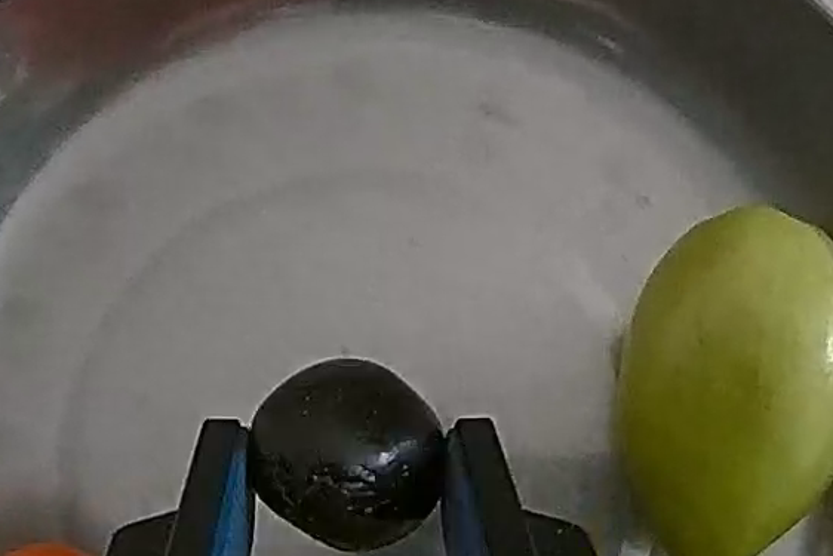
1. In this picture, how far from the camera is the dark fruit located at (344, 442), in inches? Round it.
4in.
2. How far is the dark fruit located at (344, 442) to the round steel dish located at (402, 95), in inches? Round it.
3in.
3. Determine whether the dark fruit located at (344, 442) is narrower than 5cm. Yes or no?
Yes.
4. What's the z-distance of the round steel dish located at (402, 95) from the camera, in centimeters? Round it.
18cm.
